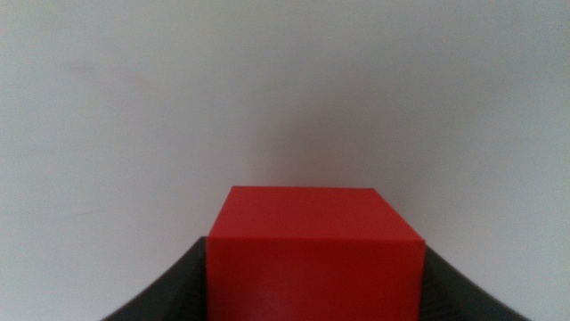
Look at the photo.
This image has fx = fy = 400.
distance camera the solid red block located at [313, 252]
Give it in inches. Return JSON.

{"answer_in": 3.7}

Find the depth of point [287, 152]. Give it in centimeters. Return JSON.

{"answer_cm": 14.9}

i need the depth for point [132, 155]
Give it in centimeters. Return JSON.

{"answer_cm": 15.2}

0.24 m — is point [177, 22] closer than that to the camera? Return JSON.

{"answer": true}

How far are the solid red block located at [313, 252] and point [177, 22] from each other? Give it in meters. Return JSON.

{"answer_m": 0.096}

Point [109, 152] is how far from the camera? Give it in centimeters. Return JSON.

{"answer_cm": 15.2}

